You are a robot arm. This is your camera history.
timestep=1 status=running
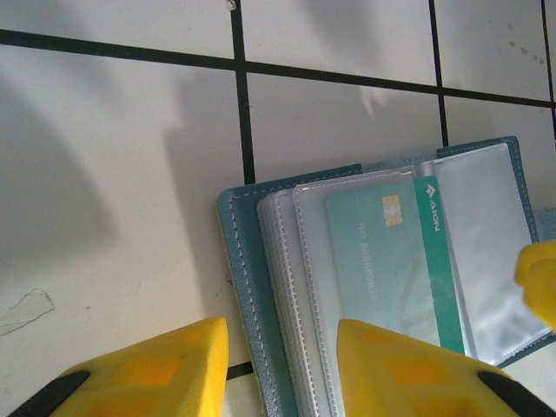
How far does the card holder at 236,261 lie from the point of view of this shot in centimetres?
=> 10.3
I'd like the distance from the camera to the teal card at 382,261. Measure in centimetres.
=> 12.5
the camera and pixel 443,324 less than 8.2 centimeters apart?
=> nope
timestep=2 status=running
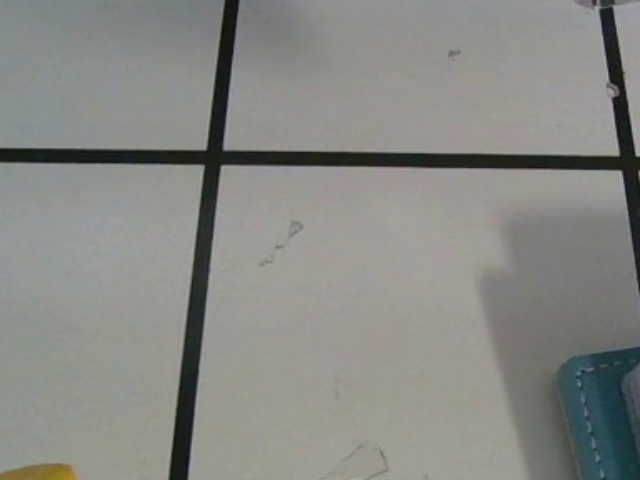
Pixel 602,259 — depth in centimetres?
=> 14.3
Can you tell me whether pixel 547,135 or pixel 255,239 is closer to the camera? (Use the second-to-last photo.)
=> pixel 255,239
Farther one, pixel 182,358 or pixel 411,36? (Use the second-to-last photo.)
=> pixel 411,36
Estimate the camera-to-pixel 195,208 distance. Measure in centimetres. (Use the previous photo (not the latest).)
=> 10.6
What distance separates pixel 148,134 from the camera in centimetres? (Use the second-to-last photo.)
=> 10.1
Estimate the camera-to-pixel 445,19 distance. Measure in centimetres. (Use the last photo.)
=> 17.2
